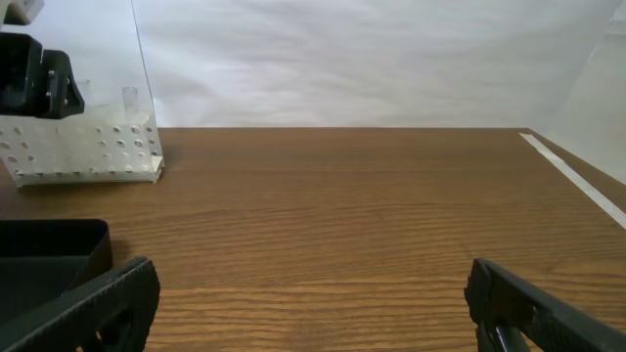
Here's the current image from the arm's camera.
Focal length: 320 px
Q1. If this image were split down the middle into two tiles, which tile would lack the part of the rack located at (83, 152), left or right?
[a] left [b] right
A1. b

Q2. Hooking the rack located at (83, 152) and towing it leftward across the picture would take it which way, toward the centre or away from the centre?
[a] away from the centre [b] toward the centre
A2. a

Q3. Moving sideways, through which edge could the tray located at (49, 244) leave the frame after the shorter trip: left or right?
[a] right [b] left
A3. b

